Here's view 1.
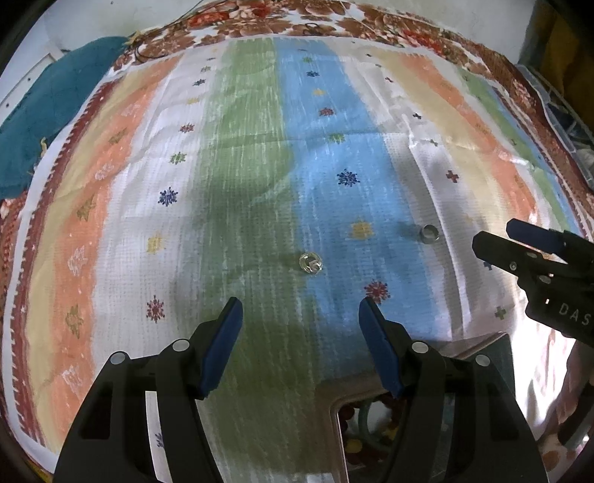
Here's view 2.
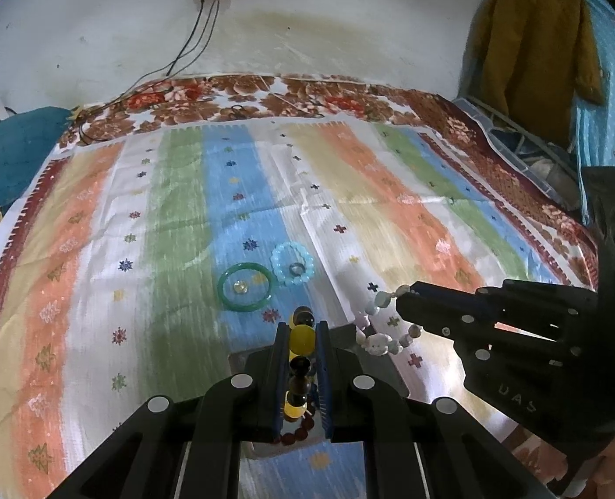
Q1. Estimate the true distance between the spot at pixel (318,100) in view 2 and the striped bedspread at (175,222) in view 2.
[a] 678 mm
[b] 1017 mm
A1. a

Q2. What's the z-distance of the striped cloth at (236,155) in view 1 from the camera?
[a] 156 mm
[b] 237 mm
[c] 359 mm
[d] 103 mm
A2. b

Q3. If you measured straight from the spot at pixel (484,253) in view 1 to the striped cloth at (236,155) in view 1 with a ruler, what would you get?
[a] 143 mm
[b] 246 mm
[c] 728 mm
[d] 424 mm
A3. b

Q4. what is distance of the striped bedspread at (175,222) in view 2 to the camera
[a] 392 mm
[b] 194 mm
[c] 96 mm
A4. a

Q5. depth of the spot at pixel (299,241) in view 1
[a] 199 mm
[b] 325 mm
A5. a

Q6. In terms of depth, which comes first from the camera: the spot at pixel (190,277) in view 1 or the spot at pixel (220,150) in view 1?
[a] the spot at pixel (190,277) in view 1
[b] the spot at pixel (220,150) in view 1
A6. a

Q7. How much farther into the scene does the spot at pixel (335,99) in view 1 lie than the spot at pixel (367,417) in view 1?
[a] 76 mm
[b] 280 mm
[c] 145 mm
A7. c

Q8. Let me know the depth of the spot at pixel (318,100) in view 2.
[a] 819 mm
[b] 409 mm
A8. a

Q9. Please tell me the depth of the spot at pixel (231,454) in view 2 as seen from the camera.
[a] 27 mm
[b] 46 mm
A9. b

